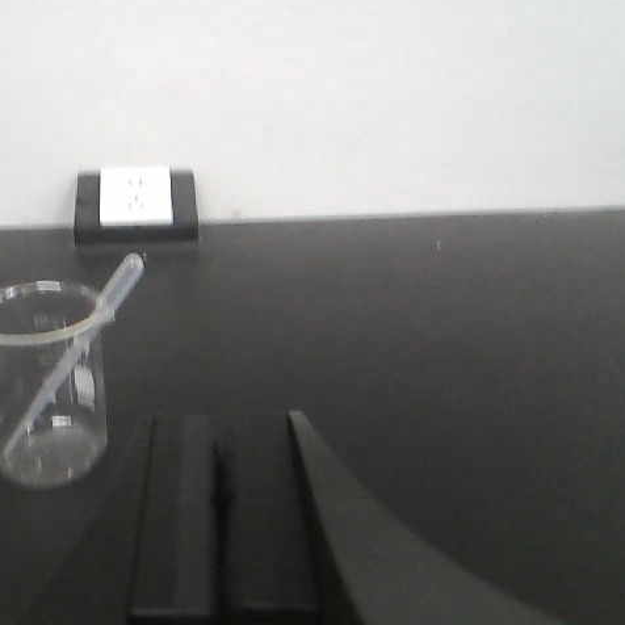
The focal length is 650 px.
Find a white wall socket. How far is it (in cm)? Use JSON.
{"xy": [134, 192], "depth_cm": 79.7}
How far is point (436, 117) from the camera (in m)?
0.838
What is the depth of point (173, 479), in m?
0.095
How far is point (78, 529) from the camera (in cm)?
34.5
